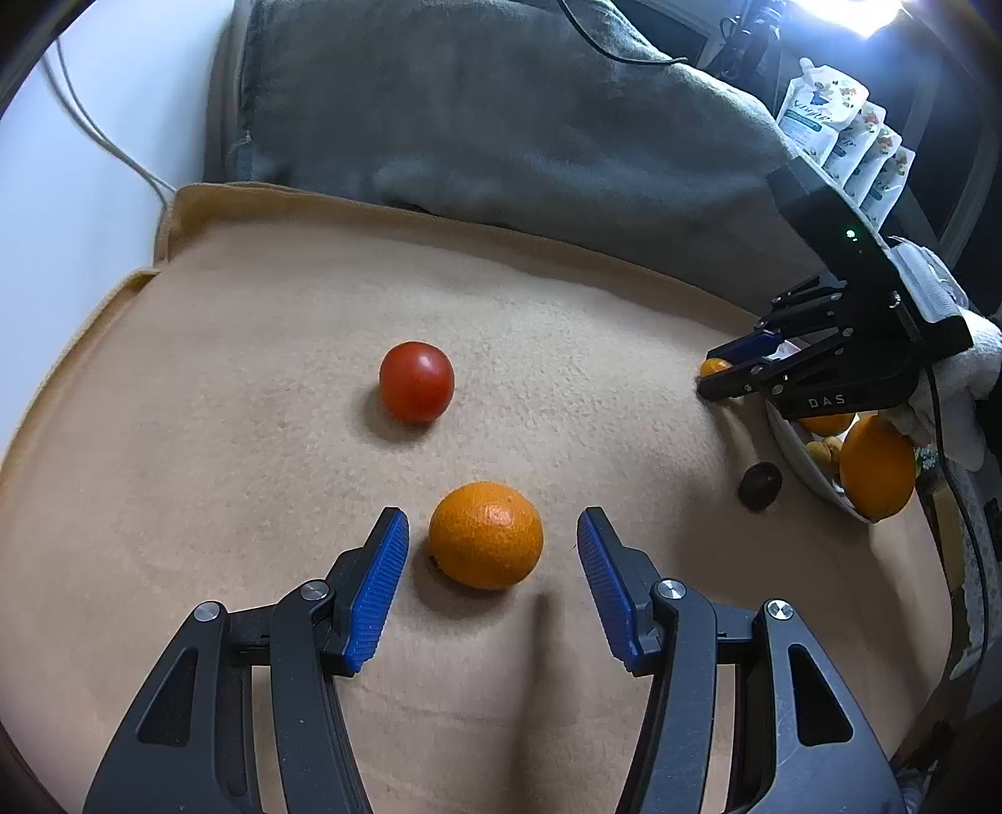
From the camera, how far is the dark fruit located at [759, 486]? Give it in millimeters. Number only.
165
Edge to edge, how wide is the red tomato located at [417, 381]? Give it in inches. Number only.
1.1
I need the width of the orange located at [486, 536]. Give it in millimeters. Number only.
35
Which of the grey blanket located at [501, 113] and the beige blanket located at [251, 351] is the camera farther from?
grey blanket
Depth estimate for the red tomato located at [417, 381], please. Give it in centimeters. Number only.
14.1
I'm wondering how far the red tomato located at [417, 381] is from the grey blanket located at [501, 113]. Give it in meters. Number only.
0.182
